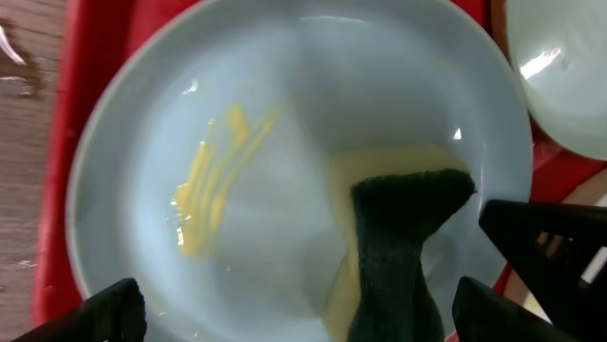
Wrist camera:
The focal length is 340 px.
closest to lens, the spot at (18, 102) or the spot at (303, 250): The spot at (18, 102)
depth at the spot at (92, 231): 12cm
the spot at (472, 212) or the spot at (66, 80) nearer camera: The spot at (66, 80)
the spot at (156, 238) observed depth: 14cm
